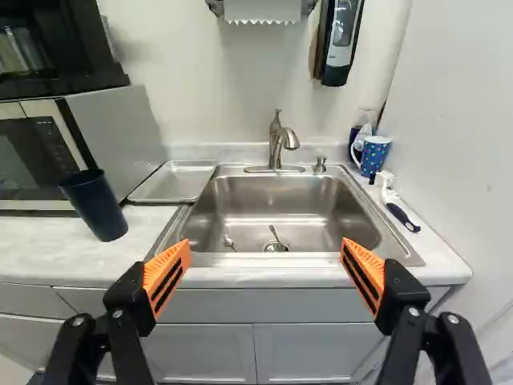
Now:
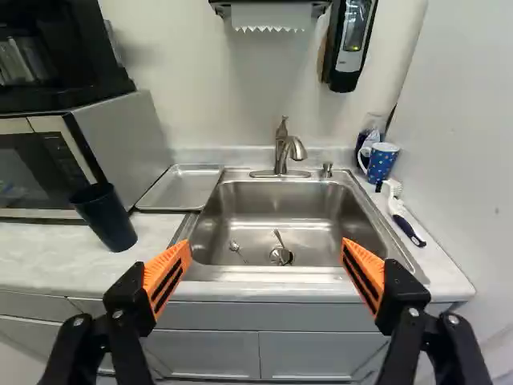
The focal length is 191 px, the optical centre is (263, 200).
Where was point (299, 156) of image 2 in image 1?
[292, 145]
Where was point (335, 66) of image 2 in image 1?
[326, 61]
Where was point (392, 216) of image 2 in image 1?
[386, 205]
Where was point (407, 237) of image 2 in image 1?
[401, 224]
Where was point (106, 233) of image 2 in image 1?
[95, 219]
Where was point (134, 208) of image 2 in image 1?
[125, 200]
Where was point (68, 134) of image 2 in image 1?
[60, 119]
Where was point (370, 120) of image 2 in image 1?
[362, 115]
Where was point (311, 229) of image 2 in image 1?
[306, 225]
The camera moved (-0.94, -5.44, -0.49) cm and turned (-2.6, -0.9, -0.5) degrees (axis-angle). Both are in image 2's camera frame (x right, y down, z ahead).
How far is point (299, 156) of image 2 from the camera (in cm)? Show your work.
In image 1: (292, 145)
Lens distortion: small
Corrected for the turn = (292, 145) rotated by (2.6, 0.9, 0.5) degrees = (296, 136)
Parallax in y = 136 - 156 = -20 px
Pixels from centre = 136 - 200 = -64 px
Depth = (focal length * move down - pixels from centre * move ahead) / parallax = (191 * (-5.44) - (-64) * (-0.49)) / (-20) = (-1039.04 - 31.36) / (-20) = -1070.4 / (-20) = 53.5 cm
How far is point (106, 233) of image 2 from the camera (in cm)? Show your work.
In image 1: (95, 219)
Lens distortion: small
Corrected for the turn = (95, 219) rotated by (2.6, 0.9, 0.5) degrees = (101, 209)
Parallax in y = 209 - 233 = -24 px
Pixels from centre = 209 - 200 = 9 px
Depth = (focal length * move down - pixels from centre * move ahead) / parallax = (191 * (-5.44) - 9 * (-0.49)) / (-24) = (-1039.04 - (-4.41)) / (-24) = -1034.63 / (-24) = 43.1 cm
